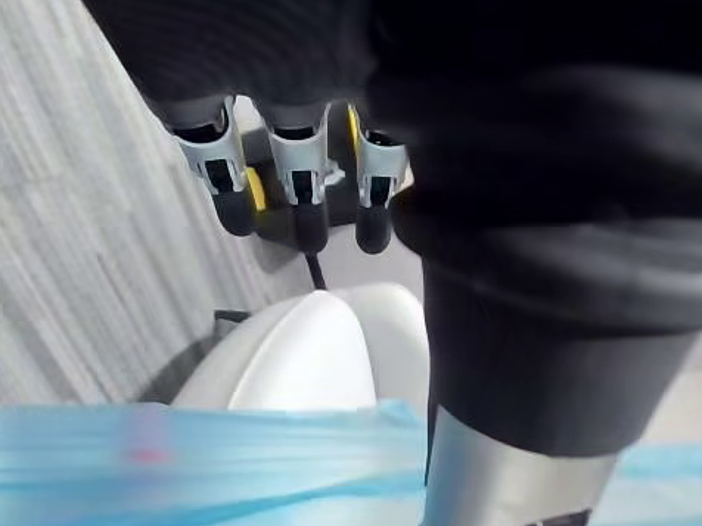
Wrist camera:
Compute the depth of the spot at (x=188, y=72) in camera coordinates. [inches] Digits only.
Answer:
3
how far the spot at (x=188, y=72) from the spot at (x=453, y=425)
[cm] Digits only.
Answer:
8
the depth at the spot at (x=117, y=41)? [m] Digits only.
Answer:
0.08
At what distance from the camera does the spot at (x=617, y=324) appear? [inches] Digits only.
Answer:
2
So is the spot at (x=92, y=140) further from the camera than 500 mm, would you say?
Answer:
yes
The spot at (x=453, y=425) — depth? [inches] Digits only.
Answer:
3
